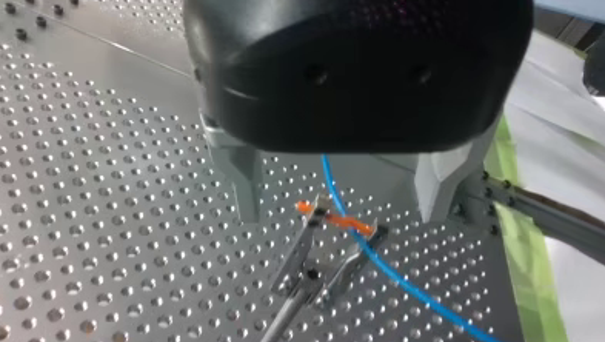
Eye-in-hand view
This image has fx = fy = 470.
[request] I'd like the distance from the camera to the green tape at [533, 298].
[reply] 436 millimeters
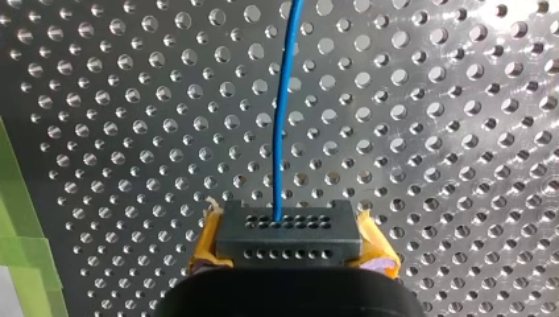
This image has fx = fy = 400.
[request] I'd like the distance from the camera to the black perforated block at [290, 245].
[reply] 111 millimeters
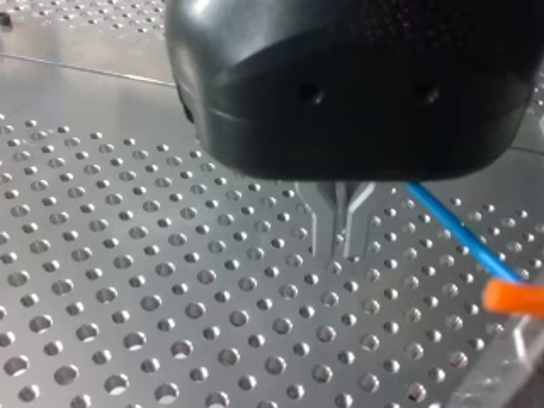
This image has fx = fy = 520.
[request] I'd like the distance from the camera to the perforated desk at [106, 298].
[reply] 239 millimeters
